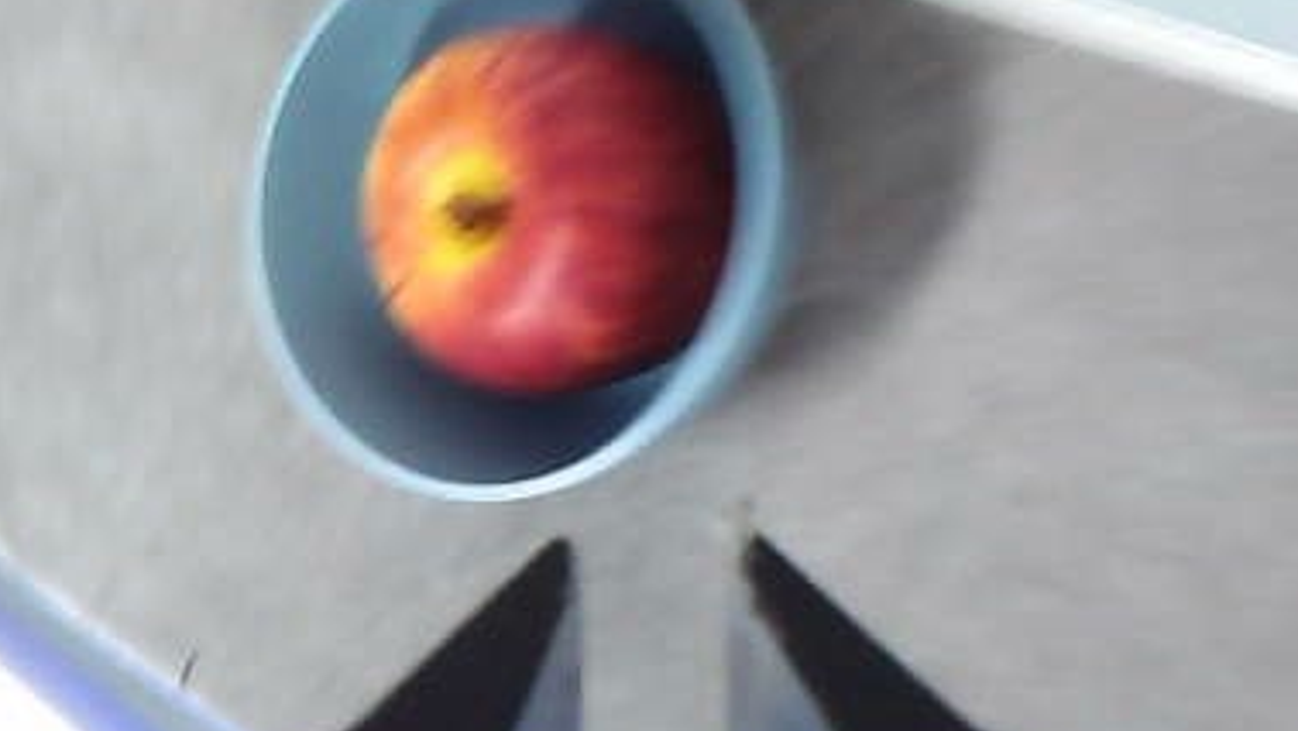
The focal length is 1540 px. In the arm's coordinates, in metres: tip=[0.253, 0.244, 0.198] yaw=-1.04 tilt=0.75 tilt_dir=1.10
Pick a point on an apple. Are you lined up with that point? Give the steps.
Apple: pixel (551, 163)
Spot straight below the gripper: (1095, 622)
Offset right in the picture ≈ -0.082 m
Offset up in the picture ≈ 0.083 m
Picture right, in the arm's axes = (cos(yaw), sin(yaw)) = (cos(-1.04), sin(-1.04)) = (0.506, -0.862)
Picture up, in the arm's axes = (-sin(yaw), cos(yaw)) = (0.862, 0.506)
Move = offset right · picture right + offset up · picture up = -0.082 · (0.506, -0.862) + 0.083 · (0.862, 0.506) = (0.030, 0.113) m
Goal = tip + move = (0.253, 0.244) + (0.030, 0.113) = (0.283, 0.357) m
Length of the move = √(0.030² + 0.113²) = 0.117 m
Lined up (within 0.02 m)? 0.117 ≥ 0.02, so no
